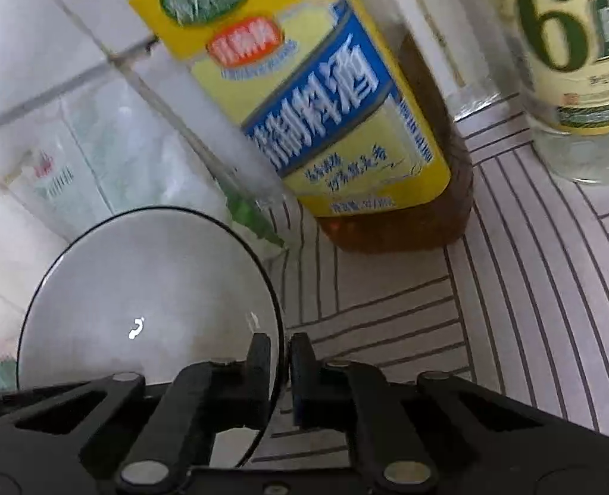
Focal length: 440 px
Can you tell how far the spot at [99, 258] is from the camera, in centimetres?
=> 17.0 centimetres
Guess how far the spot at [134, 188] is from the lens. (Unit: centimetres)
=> 21.0 centimetres
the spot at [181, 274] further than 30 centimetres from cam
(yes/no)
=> no
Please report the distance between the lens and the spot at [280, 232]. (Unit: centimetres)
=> 25.5 centimetres
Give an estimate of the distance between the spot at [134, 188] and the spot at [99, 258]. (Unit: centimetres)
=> 5.2 centimetres
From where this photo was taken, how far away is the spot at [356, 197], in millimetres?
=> 176 millimetres
